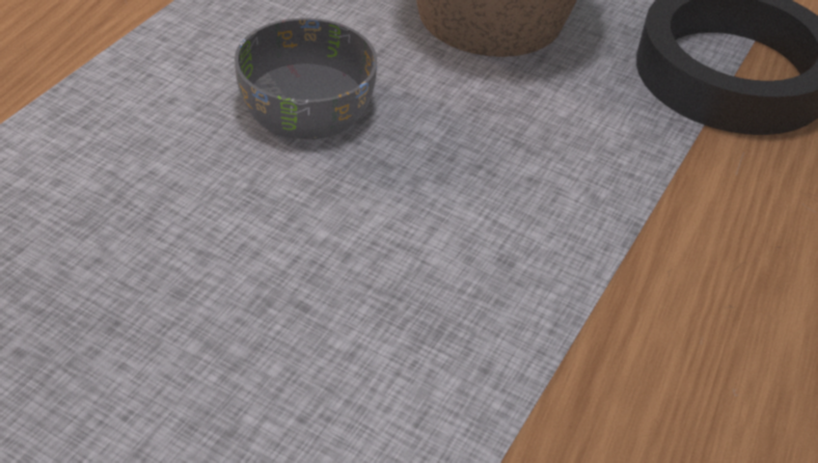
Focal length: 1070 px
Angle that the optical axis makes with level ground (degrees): 45°
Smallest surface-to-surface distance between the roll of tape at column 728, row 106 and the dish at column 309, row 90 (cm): 14.2cm
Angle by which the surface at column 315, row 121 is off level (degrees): 82°
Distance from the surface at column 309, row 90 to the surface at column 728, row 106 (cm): 20.6cm
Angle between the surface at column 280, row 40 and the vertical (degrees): 6°
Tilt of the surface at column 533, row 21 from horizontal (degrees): 78°
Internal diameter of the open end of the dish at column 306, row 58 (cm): 6.4cm
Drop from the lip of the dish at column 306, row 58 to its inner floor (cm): 2.4cm
